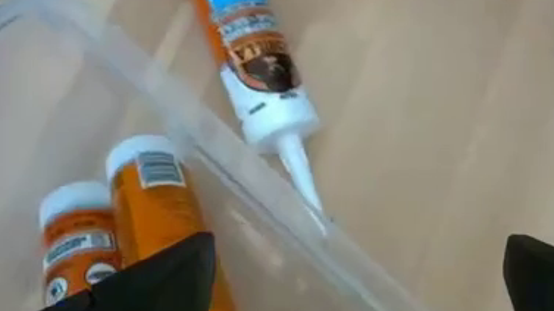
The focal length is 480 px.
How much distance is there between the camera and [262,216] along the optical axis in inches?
13.25

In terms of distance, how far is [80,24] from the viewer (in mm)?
388

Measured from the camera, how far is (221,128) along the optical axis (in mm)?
352

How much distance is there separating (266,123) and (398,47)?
0.12 m

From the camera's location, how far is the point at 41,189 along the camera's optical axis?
360 mm

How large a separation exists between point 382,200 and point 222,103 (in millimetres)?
136

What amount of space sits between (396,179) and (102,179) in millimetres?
213

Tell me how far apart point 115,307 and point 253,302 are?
0.27 m

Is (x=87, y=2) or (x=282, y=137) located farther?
(x=87, y=2)

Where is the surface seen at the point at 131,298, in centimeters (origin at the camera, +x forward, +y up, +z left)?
(7.4, -2.2, 2.2)

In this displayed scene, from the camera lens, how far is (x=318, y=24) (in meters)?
0.36

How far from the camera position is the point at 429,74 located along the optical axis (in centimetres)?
34.8

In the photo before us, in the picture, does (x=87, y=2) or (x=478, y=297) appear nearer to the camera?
(x=478, y=297)

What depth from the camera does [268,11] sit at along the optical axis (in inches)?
12.79

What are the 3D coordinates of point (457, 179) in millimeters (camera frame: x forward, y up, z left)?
(331, -17, -130)

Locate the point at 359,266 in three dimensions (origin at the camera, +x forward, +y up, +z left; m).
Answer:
(0.324, -0.077, -0.057)

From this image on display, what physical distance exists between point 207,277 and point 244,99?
8.61 inches

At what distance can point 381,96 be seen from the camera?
13.67 inches

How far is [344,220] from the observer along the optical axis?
33.1 centimetres
